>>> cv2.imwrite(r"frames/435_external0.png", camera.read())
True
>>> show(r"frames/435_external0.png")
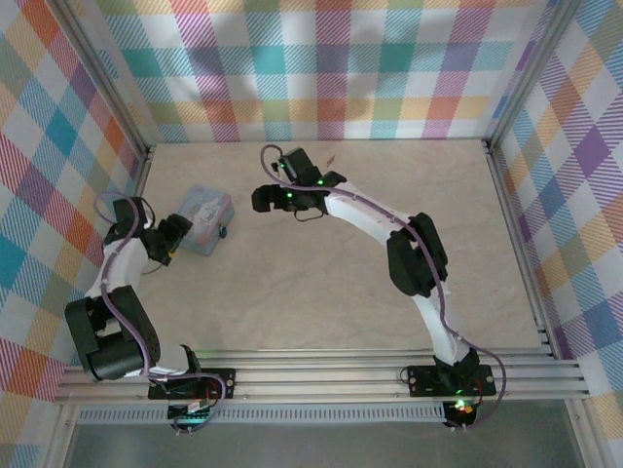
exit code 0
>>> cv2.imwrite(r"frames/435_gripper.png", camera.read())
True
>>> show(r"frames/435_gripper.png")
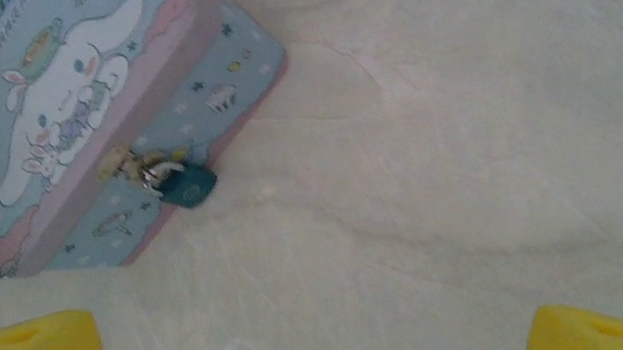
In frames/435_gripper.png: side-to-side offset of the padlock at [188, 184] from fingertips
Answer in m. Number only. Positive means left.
0.064
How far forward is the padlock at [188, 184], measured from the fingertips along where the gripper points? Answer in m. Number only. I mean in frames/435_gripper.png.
0.152
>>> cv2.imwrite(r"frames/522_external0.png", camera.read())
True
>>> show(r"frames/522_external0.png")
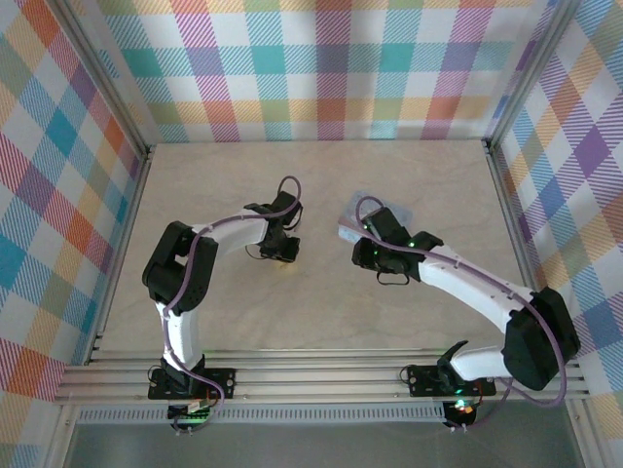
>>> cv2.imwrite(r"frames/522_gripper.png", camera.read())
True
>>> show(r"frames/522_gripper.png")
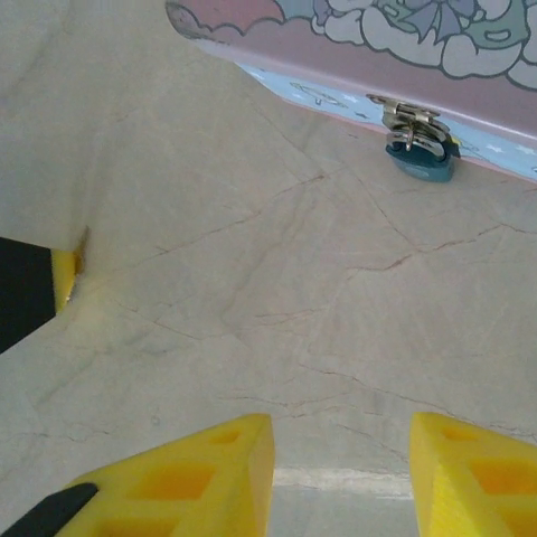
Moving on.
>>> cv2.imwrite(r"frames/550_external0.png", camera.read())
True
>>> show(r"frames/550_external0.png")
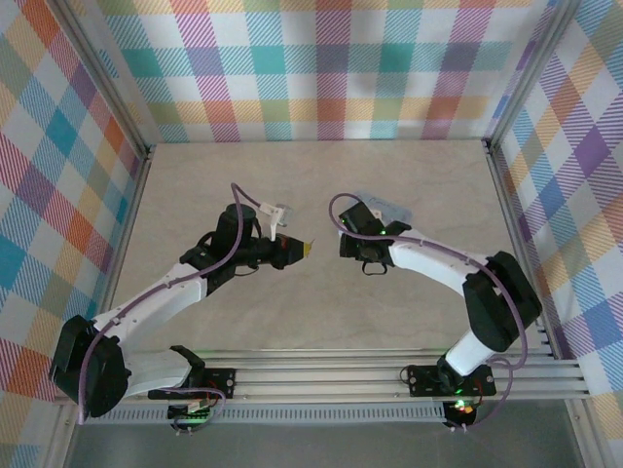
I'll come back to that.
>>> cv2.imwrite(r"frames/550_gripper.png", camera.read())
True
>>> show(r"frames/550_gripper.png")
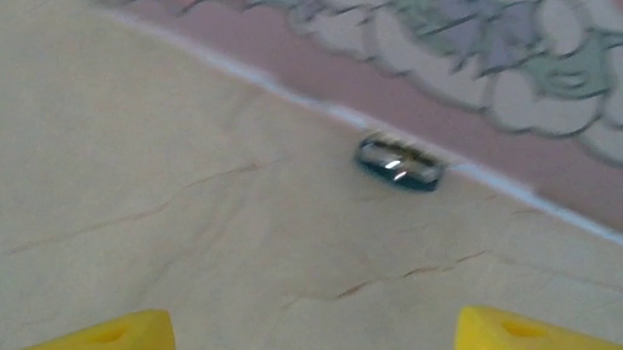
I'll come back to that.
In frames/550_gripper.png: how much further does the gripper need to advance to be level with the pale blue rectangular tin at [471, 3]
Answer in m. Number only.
0.023
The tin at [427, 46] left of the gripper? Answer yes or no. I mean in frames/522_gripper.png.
no
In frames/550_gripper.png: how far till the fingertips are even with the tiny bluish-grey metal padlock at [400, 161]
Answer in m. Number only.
0.042
